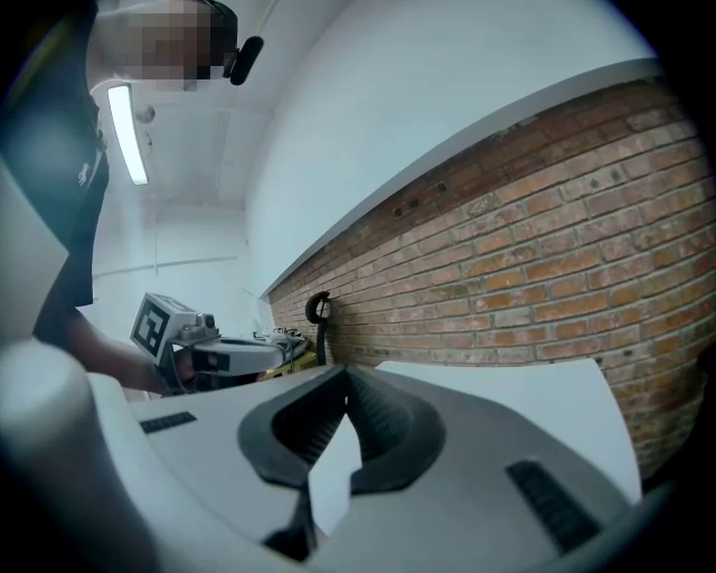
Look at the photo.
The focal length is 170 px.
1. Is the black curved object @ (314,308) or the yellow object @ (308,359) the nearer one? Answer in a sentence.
The black curved object is closest.
